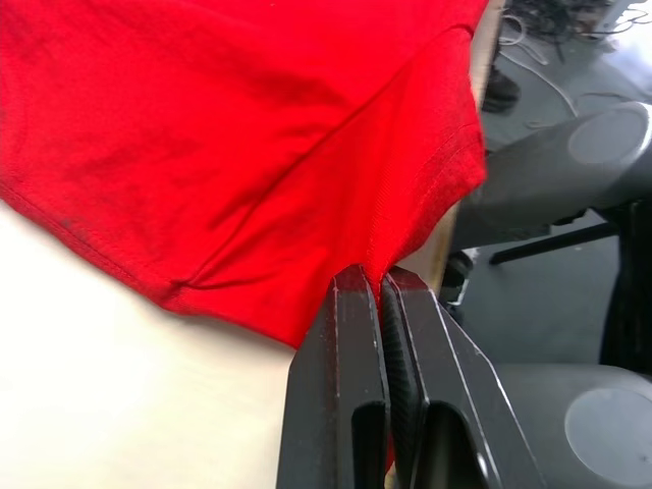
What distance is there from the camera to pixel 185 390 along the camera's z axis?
5.03 inches

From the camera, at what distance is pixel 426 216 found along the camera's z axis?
97 millimetres

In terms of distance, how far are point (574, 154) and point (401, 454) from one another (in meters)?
0.379

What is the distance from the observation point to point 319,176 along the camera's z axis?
0.148 meters

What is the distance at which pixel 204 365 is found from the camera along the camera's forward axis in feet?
0.427

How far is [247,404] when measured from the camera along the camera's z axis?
5.00 inches

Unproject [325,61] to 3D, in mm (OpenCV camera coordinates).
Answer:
(0, -76, 167)

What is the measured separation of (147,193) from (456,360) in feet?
0.408

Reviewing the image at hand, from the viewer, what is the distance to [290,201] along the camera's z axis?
5.67 inches

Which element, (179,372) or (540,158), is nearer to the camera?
(179,372)

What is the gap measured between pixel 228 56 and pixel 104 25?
0.058 m

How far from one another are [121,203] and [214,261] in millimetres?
43

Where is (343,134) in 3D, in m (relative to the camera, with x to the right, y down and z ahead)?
(0.007, -0.041, 0.153)

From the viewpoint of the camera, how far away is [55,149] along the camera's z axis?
14.9 cm

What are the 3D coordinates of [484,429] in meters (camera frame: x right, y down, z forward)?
(0.022, 0.025, 0.054)

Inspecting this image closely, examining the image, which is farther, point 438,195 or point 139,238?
point 139,238

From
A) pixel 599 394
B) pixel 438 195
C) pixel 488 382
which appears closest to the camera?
pixel 488 382

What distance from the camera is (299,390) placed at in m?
0.060

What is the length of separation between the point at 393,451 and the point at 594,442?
25.8cm

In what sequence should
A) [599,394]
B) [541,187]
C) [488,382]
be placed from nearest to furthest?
1. [488,382]
2. [599,394]
3. [541,187]

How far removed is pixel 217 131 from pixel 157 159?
0.025m

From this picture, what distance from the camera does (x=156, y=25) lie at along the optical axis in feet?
0.570
